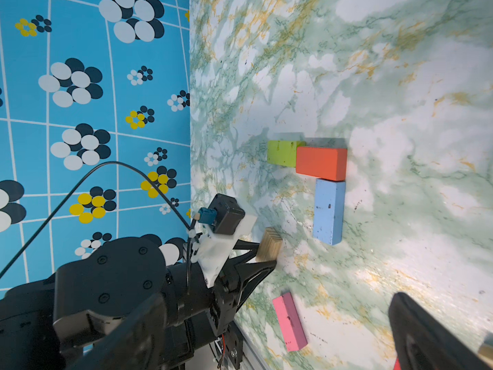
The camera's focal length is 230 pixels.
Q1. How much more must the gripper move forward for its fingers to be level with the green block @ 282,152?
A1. 0.19 meters

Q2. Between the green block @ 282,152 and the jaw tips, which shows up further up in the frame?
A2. the green block @ 282,152

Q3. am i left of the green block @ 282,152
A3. yes

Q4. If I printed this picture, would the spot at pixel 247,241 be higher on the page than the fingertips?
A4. yes

